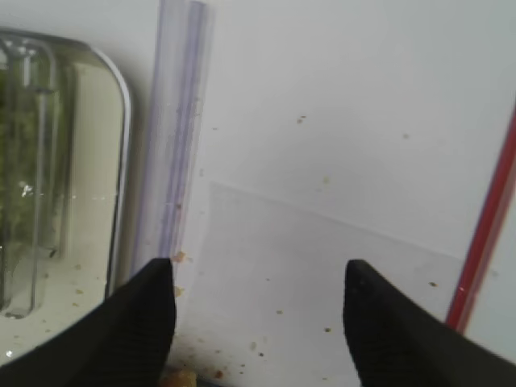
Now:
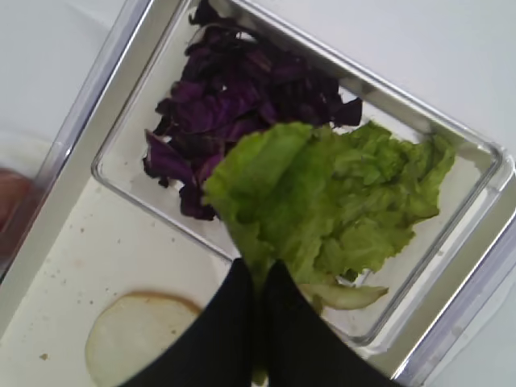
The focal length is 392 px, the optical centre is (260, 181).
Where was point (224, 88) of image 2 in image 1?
out of view
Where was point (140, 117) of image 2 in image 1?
out of view
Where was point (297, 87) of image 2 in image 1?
out of view
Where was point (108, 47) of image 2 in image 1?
out of view
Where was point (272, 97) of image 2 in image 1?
out of view
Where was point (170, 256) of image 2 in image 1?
out of view
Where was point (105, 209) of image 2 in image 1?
out of view
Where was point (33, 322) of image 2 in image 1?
out of view
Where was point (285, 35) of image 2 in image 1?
out of view
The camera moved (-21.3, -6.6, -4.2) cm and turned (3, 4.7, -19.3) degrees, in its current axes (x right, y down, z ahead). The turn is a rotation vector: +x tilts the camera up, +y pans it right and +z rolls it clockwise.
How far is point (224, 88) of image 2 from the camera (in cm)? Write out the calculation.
Match in image 1: out of view, so can't triangulate
Estimated depth ~ 24.4 cm
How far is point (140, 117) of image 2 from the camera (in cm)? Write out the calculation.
Match in image 1: out of view, so can't triangulate
Estimated depth ~ 27.7 cm
